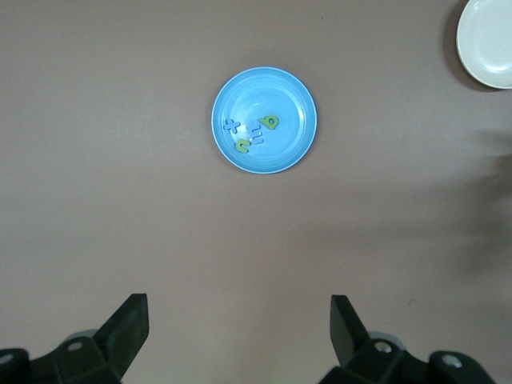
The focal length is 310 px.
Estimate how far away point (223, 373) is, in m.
0.679
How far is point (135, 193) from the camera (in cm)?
63.1
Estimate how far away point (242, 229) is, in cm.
63.8
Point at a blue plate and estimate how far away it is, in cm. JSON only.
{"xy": [264, 115], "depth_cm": 60.4}
